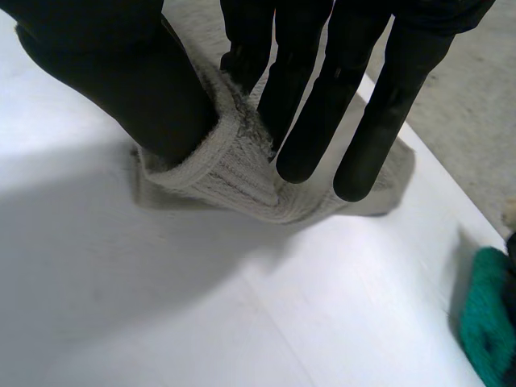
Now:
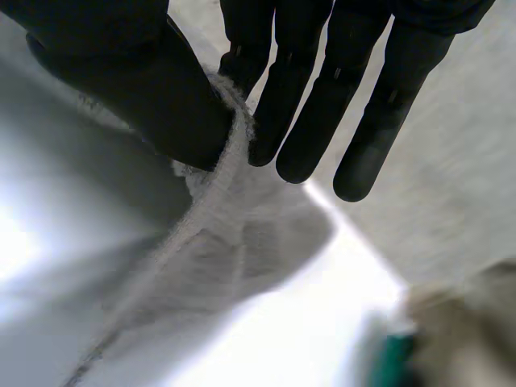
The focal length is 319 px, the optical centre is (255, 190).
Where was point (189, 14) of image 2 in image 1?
out of view
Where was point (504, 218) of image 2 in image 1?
out of view
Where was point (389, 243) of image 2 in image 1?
[483, 169]
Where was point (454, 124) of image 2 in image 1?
out of view
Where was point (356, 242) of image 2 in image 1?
[445, 167]
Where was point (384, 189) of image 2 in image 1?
[484, 110]
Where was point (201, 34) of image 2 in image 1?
out of view
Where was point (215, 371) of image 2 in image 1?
[352, 238]
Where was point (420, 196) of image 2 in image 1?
out of view
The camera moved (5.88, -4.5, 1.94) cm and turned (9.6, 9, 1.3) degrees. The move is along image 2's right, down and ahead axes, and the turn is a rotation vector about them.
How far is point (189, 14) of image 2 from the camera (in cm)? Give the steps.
Same point in image 1: out of view, so can't triangulate
Estimated depth ≈ 69.4 cm
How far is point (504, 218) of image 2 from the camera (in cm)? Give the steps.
Same point in image 1: out of view, so can't triangulate
Estimated depth ≈ 48.8 cm
